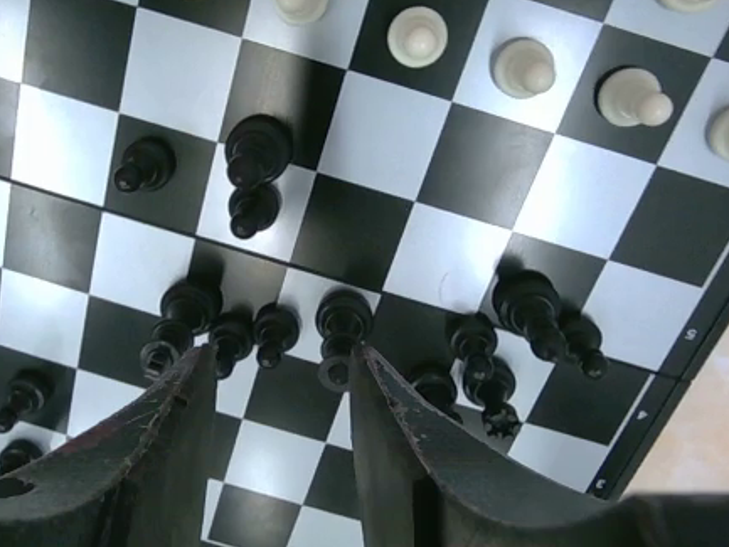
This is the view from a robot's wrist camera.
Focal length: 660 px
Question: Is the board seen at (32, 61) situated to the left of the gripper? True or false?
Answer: True.

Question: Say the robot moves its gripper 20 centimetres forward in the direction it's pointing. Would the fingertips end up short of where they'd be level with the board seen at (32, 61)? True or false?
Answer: False.

